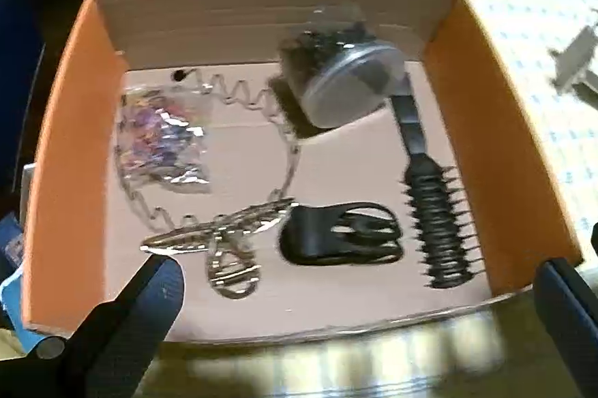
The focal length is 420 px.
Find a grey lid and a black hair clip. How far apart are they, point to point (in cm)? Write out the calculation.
Grey lid: at (344, 84), depth ≈ 28.8 cm
Black hair clip: at (340, 243), depth ≈ 26.3 cm
Gap across the image ≈ 10.4 cm
Depth gap = 28.8 - 26.3 = 2.5 cm
Total distance = √(gap across the image² + depth gap²) = √(10.4² + 2.5²) = 10.7 cm
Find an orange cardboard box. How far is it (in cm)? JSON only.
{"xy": [60, 135], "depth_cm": 20.5}
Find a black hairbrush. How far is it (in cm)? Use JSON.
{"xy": [429, 204], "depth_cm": 30.7}
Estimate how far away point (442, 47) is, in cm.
35.8
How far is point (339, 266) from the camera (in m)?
0.276
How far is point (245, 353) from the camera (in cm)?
23.5
